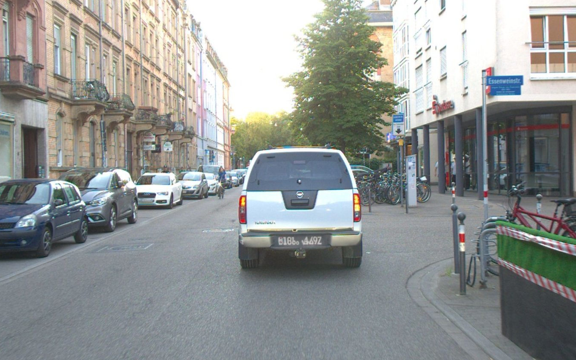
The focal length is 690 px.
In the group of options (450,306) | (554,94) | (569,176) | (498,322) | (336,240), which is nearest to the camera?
(498,322)

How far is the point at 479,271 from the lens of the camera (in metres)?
8.88

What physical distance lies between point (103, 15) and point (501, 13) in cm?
2212

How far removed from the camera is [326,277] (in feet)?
31.9

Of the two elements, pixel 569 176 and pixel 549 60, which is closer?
pixel 549 60

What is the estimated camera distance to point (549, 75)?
22.3 metres

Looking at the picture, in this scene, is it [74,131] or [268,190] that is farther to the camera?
[74,131]

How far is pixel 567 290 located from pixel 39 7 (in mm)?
25472

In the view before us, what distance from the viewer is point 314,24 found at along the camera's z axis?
1737 inches

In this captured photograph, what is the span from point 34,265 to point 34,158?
1583 centimetres

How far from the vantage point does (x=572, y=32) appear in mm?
24580

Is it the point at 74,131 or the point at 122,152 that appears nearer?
the point at 74,131

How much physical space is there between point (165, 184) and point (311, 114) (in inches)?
639

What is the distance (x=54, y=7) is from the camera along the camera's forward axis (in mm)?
28528

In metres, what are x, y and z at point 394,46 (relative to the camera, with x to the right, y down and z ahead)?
(9.16, -10.95, 59.03)

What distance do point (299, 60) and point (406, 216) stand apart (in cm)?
2734

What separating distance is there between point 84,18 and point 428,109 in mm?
16898

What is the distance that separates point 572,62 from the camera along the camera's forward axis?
81.7 feet

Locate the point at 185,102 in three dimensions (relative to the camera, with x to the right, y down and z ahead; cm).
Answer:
(-998, -721, 6779)

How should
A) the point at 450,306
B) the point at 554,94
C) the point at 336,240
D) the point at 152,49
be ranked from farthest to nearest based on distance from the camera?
1. the point at 152,49
2. the point at 554,94
3. the point at 336,240
4. the point at 450,306

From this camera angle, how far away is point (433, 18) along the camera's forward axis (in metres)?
31.6

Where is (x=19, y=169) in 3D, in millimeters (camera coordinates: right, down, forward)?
(-9307, -349, 24251)

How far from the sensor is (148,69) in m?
48.5
